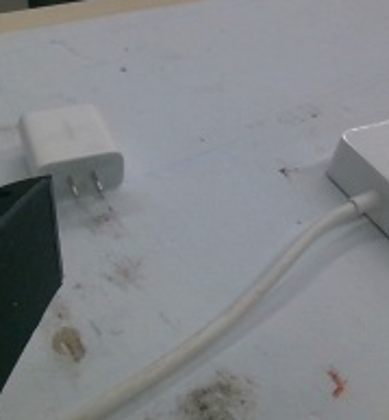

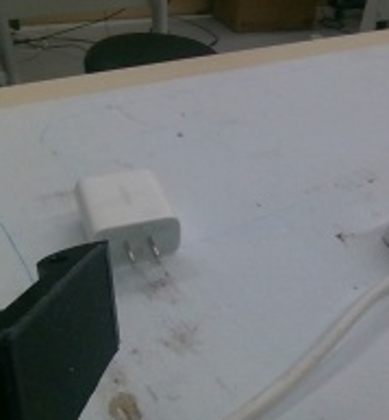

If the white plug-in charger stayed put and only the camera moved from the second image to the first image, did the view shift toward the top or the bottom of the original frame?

The bottom.

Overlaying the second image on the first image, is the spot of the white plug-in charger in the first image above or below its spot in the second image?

Above.

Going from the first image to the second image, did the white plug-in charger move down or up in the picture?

Down.

